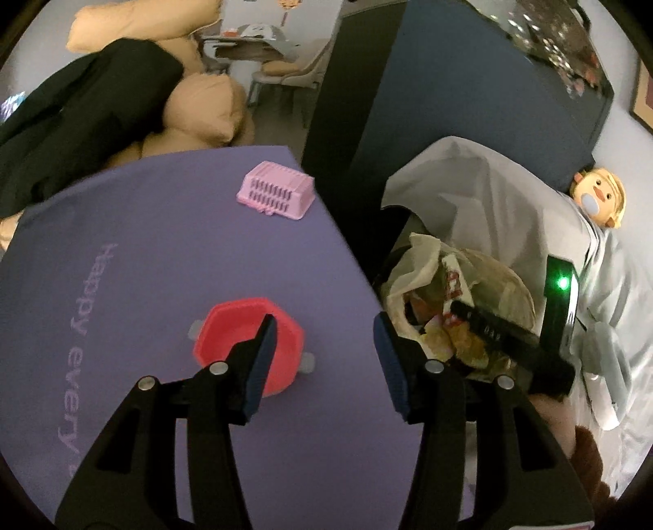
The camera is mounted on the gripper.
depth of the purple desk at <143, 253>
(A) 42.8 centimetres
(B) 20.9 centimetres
(B)
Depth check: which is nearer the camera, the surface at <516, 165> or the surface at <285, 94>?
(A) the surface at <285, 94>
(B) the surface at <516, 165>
(B)
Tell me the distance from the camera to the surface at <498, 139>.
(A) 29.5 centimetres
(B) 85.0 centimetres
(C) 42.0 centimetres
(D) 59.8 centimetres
(C)
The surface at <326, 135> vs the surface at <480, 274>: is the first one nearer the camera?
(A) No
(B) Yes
(A)
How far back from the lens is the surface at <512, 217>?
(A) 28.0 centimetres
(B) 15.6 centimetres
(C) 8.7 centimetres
(A)
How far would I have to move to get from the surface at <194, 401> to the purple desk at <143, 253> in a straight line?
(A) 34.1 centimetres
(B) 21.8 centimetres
(B)
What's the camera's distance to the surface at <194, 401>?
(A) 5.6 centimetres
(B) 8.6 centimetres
(A)
